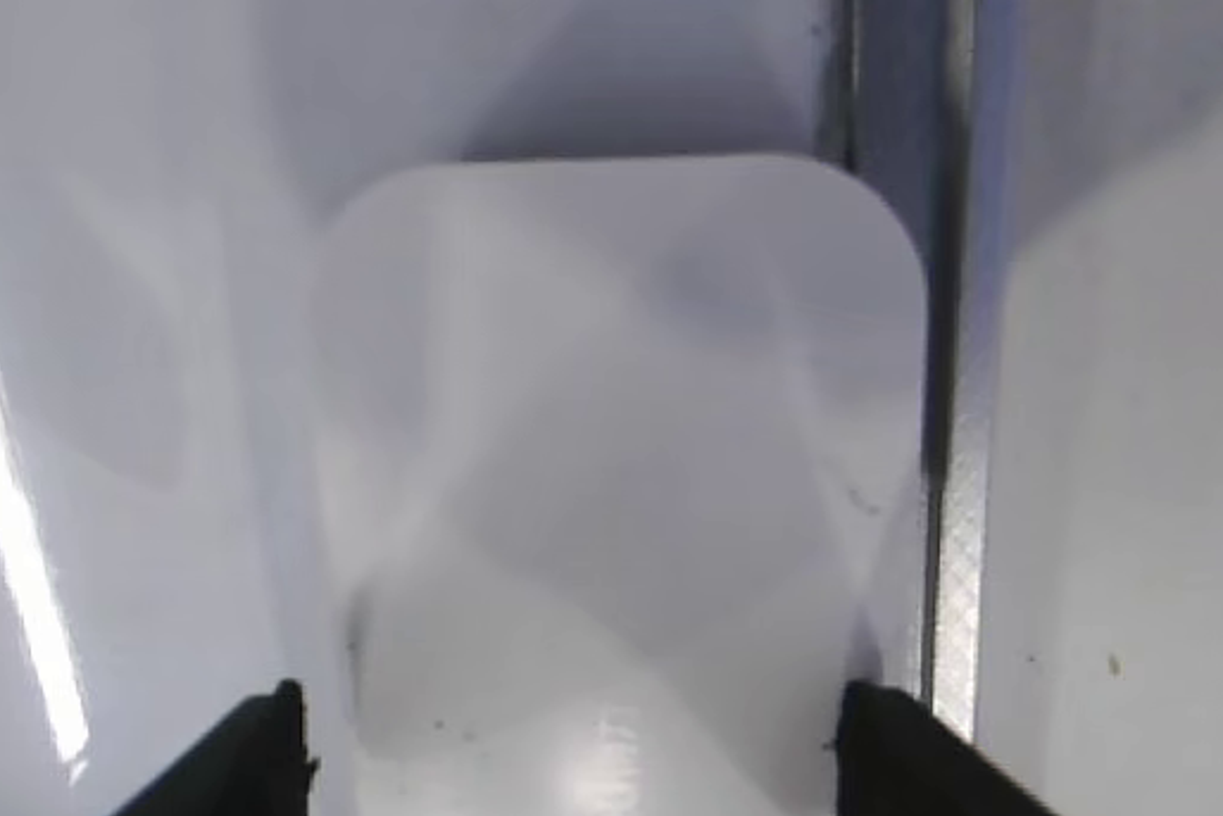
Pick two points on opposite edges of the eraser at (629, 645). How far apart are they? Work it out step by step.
Real span ~ 5.6 cm
Opposite edges: (346, 645), (857, 645)
Apparent span = 857 - 346 = 511 px
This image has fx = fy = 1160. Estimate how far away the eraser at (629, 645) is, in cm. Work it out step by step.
Distance from the camera = focal length * real span / apparent span = 1160 * 5.6 / 511 = 12.7 cm
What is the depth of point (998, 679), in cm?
16.7
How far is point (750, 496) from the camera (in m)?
0.12
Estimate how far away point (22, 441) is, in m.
0.16
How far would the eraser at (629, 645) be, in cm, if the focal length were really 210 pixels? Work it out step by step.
Distance from the camera = focal length * real span / apparent span = 210 * 5.6 / 511 = 2.3 cm
